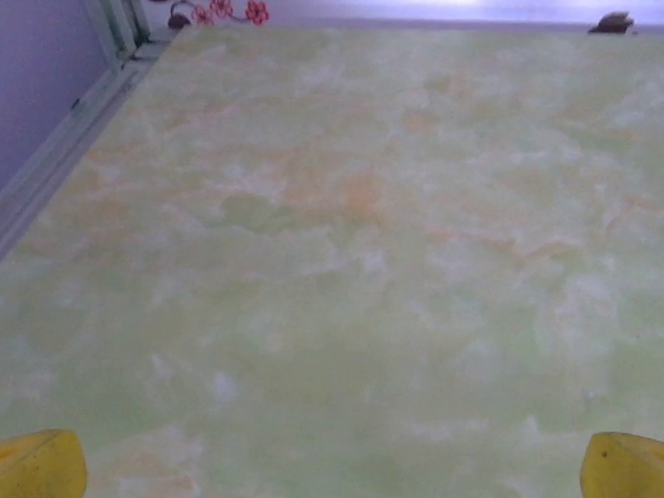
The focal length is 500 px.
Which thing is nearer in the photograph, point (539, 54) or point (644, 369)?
point (644, 369)

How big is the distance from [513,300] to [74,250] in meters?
0.212

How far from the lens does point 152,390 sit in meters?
0.195

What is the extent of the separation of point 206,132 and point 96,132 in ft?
0.254

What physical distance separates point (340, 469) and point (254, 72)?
286 millimetres

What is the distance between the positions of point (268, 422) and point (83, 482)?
97mm

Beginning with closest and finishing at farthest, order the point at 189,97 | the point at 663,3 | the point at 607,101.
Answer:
the point at 607,101
the point at 189,97
the point at 663,3

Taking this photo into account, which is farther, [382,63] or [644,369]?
[382,63]

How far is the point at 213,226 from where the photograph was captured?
257 mm

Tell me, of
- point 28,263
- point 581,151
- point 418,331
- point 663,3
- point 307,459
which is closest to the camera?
point 307,459

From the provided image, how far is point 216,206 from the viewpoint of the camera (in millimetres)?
267

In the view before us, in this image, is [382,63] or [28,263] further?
[382,63]

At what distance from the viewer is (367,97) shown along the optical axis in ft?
1.089

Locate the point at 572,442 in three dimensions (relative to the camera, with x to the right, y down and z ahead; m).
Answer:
(0.085, 0.068, 0.174)

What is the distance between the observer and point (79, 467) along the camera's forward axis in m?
0.091

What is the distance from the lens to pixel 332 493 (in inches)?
6.52

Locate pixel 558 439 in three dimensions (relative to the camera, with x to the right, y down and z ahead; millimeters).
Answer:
(80, 68, 175)

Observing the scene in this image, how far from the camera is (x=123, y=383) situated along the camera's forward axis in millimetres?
198

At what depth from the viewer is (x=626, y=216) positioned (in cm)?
24.7

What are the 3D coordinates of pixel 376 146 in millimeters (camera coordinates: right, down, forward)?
(26, -60, 296)

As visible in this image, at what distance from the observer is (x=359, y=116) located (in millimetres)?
318

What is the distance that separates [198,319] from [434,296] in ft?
0.341

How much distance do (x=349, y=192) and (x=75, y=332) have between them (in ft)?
0.488
